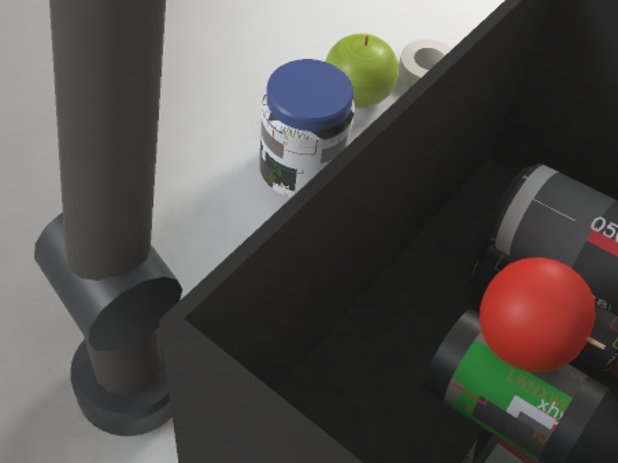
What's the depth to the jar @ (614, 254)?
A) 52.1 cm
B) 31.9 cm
A
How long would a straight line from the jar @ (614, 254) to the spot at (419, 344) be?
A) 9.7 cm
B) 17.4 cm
B
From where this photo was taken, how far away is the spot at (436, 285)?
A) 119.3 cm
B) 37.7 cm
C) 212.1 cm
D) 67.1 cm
D
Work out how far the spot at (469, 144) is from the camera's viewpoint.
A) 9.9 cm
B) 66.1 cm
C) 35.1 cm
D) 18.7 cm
B
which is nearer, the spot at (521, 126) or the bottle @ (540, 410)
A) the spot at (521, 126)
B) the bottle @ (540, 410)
B
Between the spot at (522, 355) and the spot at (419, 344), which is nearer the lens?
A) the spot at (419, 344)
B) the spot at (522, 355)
B
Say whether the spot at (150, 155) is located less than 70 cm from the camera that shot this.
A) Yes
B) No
A
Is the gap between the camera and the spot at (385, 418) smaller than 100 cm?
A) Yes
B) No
A
